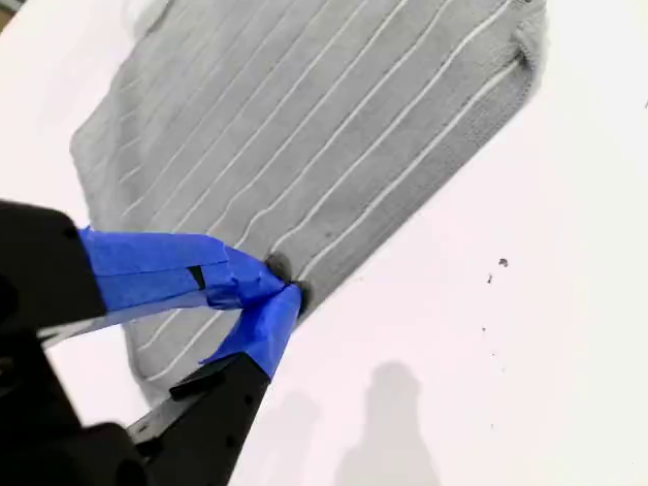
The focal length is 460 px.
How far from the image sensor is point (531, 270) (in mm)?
178

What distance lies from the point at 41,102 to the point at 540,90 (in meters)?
0.41

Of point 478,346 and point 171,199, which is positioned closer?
point 478,346

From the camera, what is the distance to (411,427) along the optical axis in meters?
0.19

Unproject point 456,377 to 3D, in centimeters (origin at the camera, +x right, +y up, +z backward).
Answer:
(5.3, -5.4, -18.7)

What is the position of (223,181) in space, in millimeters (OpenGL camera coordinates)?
(-57, 35, -264)

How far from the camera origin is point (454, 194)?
7.85 inches

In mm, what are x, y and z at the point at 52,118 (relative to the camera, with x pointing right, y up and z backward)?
(-232, 107, -402)

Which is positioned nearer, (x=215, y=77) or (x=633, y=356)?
(x=633, y=356)

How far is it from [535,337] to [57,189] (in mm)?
365

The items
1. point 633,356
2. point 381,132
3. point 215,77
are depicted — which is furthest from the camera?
point 215,77

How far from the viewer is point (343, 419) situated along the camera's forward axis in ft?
0.69

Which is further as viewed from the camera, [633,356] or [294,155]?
[294,155]

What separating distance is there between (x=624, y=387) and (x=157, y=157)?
0.914ft

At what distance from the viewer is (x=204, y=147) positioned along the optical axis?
0.28 m

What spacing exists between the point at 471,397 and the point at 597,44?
0.479ft

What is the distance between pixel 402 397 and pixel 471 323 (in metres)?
0.04

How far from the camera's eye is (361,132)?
0.22m

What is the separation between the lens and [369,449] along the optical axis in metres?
0.20

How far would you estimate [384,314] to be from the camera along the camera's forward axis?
20.7 centimetres

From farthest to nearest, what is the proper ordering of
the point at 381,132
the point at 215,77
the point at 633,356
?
the point at 215,77
the point at 381,132
the point at 633,356

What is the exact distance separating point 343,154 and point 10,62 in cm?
41.7

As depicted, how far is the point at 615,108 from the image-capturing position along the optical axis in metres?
0.17
